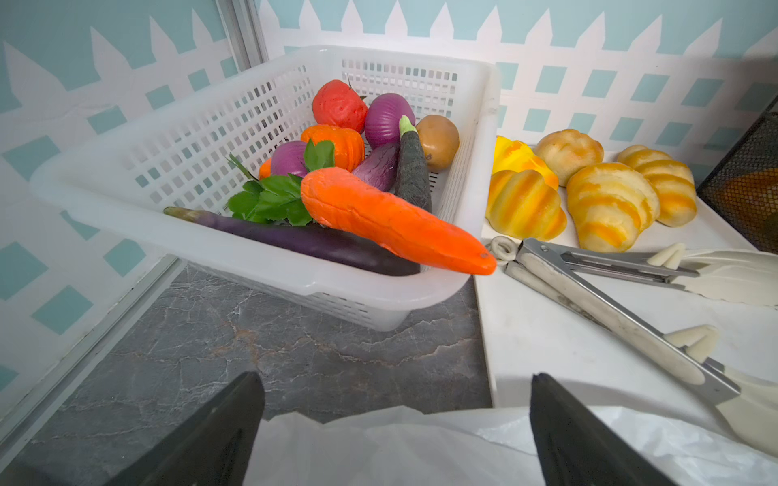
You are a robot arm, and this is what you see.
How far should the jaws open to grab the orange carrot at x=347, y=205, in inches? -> 0.9 inches
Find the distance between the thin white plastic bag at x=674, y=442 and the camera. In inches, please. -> 5.6 inches
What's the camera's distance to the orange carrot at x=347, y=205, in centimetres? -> 14.8 centimetres
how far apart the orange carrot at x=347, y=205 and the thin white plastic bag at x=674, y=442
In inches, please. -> 8.1 inches
